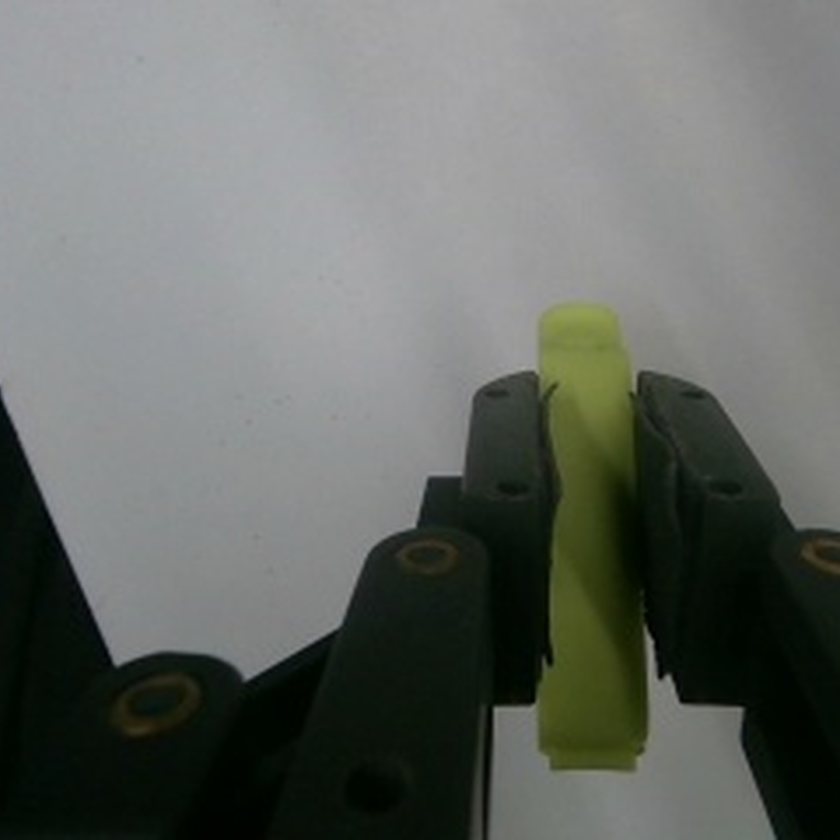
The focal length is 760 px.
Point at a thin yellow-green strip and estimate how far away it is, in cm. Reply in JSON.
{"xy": [593, 526], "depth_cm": 9.6}
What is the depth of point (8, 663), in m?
0.24
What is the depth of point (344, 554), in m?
0.17
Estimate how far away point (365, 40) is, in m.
0.18
